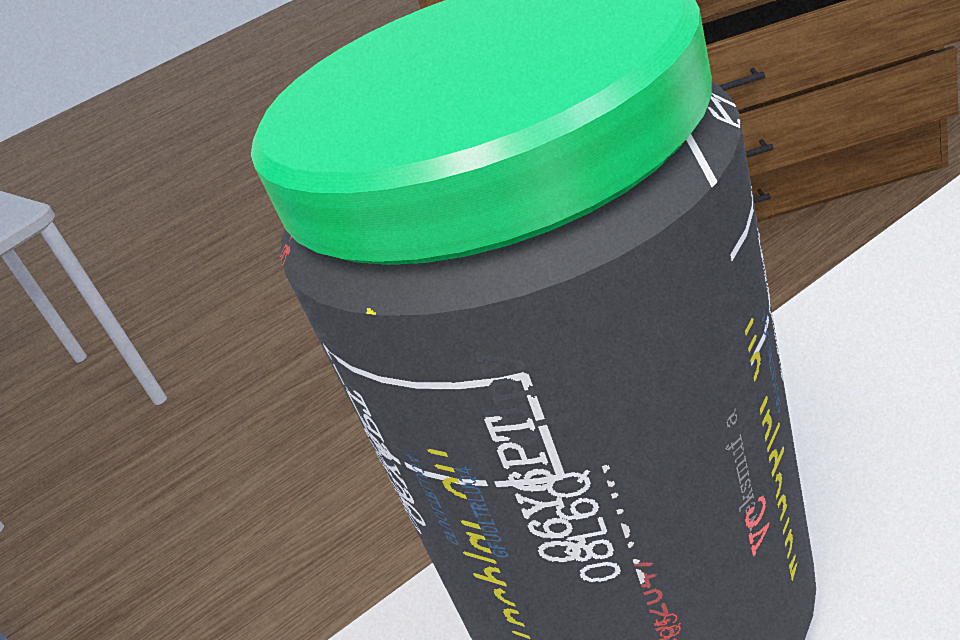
Say which is more distant from the camera: the surface at [233, 138] or the jar at [552, 314]. Reply in plain English.

Probably the surface at [233, 138].

Give me the depth of the surface at [784, 294]. (in cm) Reply in plain English.

Somewhere near 160.6 centimeters.

Camera distance of the surface at [748, 121] in cm? Reply in plain English.

Maybe 159.4 centimeters.

How far away does the surface at [666, 173] sit from the point where this was shot in cm? Reply in plain English.

It's roughly 13.1 centimeters from the lens.

Which is further off, the surface at [566, 633] or the surface at [117, 631]? Reply in plain English.

The surface at [117, 631] is further away.

What's the depth of the surface at [462, 252] in this frame in cm? Reply in plain English.

Its depth is about 12.6 centimeters.

How far does the jar at [552, 314] sit from the surface at [117, 631] in cm? Reply in plain English.

About 151.5 centimeters, straight-line.

dist the surface at [233, 138] to the surface at [784, 294] in cm? Reply in plain English.

Approximately 209.5 centimeters.

